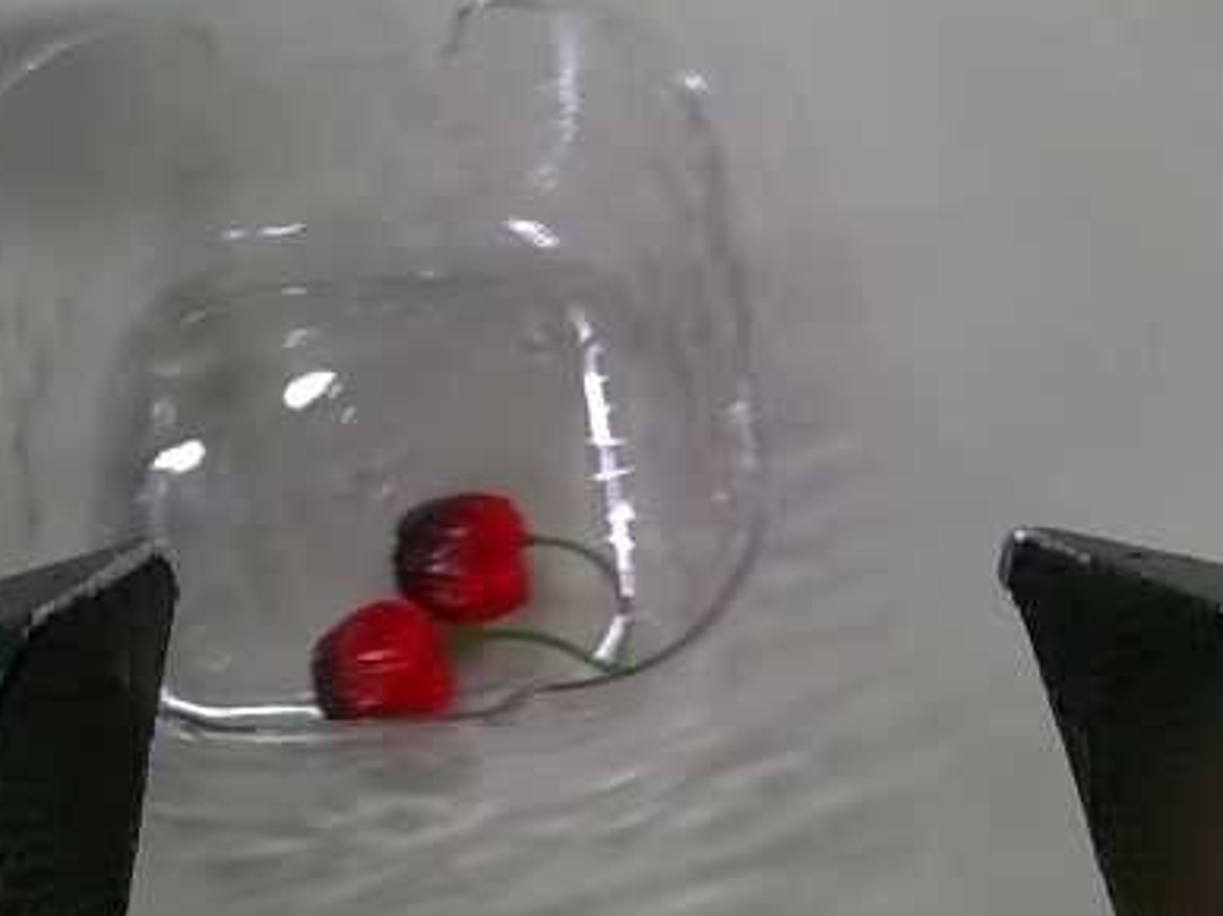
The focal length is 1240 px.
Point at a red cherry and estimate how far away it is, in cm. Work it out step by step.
Location: (380, 661)
Edges: (314, 660), (447, 660)
Span in pixels = 447 - 314 = 133 px
Actual span ~ 2.7 cm
Depth = focal length * actual span / span in pixels = 1240 * 2.7 / 133 = 25.2 cm
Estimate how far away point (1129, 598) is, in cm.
8.3
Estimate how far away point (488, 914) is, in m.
0.251
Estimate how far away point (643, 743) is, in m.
0.264
